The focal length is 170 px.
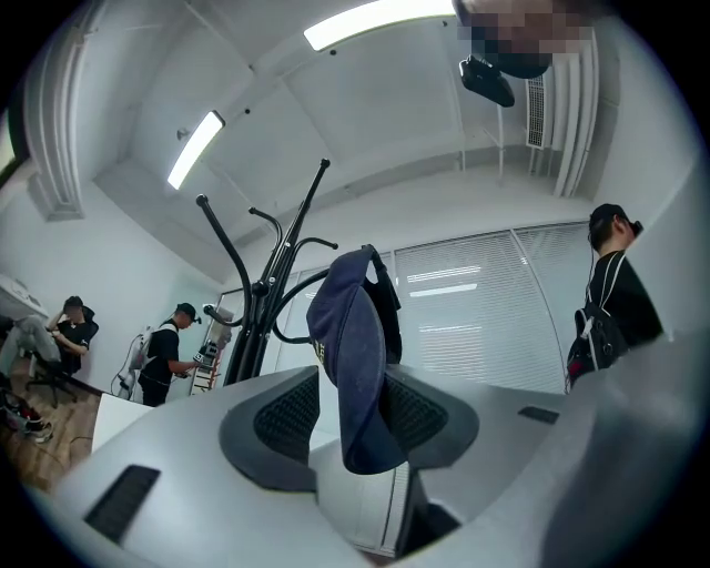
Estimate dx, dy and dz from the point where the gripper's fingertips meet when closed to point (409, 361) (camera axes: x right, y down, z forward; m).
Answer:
(0.363, 0.447, 0.887)

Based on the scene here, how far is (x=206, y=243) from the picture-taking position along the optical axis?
2.484 meters

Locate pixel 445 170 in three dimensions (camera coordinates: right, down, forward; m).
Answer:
(1.162, -1.433, 1.700)

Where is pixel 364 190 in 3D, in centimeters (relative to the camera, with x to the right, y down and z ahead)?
(15.9, -128.6, 210.1)

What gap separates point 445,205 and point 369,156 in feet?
3.327

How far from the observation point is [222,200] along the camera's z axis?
2055 mm

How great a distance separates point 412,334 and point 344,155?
200.1cm

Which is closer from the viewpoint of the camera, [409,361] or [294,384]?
[294,384]

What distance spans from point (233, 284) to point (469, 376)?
3.248m

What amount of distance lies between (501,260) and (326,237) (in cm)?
180.0

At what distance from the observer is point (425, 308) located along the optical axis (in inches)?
44.10

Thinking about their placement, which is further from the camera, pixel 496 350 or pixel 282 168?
pixel 282 168

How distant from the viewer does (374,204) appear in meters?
1.941

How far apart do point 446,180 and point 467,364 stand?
1.951 meters

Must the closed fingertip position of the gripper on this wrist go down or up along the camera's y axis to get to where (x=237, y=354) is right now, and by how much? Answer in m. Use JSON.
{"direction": "down", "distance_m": 0.051}

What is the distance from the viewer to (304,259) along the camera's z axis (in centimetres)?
195.6

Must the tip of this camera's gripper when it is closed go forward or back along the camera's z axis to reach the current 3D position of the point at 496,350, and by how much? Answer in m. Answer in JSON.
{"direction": "forward", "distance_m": 0.688}

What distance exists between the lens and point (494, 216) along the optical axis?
119.3 centimetres

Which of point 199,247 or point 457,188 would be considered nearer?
point 457,188

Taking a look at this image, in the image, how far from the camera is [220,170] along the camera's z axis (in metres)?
1.643

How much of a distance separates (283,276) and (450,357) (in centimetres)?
106.3

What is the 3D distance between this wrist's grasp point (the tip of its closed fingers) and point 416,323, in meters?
1.099

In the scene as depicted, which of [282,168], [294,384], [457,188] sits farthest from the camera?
[282,168]

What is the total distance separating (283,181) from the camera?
194.2cm

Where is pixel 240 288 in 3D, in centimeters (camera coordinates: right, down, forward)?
(-177.7, 7.6, 234.9)

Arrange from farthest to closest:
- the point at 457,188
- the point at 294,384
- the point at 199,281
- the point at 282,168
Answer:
the point at 199,281 > the point at 282,168 > the point at 457,188 > the point at 294,384

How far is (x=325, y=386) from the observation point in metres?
1.104
